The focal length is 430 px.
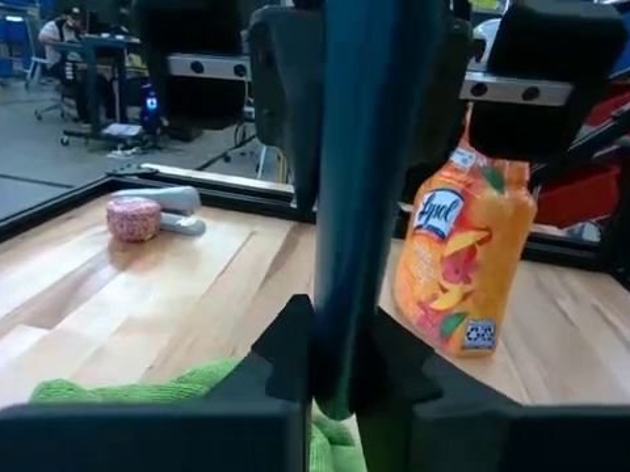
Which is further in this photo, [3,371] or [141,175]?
[141,175]

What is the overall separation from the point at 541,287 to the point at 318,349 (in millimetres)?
532

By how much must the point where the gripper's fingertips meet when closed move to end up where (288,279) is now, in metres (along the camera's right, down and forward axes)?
(-0.034, 0.029, 0.367)

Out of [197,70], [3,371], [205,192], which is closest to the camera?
[197,70]

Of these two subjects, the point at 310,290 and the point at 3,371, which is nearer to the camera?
the point at 3,371

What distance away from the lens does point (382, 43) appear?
50 mm

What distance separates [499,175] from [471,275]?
82 millimetres

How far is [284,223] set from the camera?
637 mm

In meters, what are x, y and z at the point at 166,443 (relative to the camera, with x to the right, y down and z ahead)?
(-0.013, 0.018, 0.035)

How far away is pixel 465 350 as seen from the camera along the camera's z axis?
368 millimetres

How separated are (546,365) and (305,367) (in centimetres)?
38.9

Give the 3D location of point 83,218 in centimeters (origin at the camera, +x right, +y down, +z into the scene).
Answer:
(-31.5, -2.4, 55.8)

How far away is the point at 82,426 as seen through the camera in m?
0.03

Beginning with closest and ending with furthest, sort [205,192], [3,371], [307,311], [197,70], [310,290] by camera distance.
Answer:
[307,311] → [197,70] → [3,371] → [310,290] → [205,192]

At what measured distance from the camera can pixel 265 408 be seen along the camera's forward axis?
0.04 meters

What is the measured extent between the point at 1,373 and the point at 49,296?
0.333 ft

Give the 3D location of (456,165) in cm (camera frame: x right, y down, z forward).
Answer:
(11.5, -5.8, 35.6)

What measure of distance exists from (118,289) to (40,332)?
0.09m

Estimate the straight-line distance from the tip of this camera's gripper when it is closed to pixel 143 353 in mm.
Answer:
277

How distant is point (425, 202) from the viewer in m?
0.39

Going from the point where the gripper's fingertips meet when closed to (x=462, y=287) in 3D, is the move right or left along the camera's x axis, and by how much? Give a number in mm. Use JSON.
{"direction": "right", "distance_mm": 117}

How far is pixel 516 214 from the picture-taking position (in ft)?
1.08

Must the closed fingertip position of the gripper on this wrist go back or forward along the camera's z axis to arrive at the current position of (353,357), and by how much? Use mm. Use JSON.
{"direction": "back", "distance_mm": 28}

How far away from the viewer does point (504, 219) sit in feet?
1.09

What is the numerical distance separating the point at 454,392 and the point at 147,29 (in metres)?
0.17

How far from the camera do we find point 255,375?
65mm
